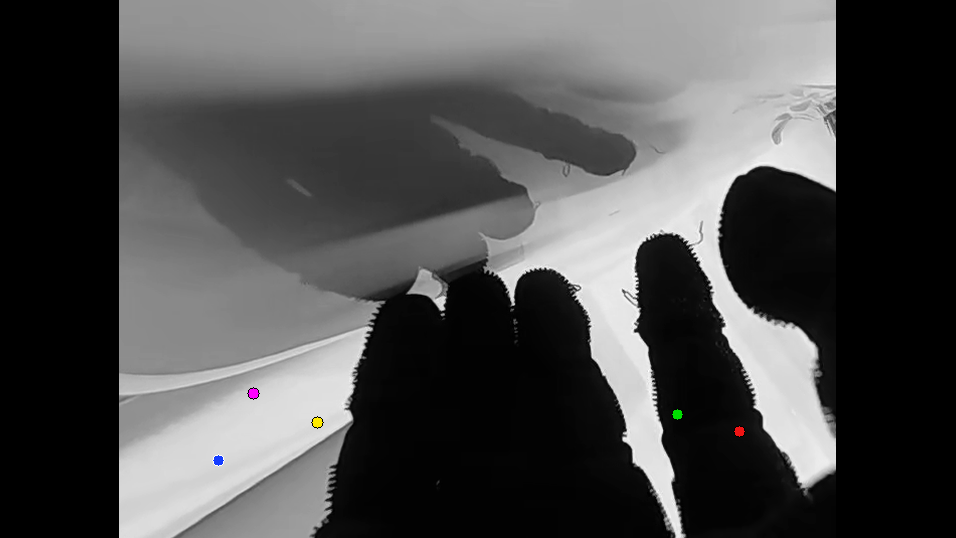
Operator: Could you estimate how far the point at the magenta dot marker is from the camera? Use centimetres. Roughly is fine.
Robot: 38 centimeters, roughly.
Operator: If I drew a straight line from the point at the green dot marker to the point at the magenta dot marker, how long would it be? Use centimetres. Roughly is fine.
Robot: Approximately 34 centimeters.
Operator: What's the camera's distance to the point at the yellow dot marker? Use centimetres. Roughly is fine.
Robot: I'd estimate 39 centimeters.
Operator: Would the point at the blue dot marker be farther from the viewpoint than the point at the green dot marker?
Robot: yes
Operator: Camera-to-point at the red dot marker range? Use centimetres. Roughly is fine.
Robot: It's 9 centimeters away.
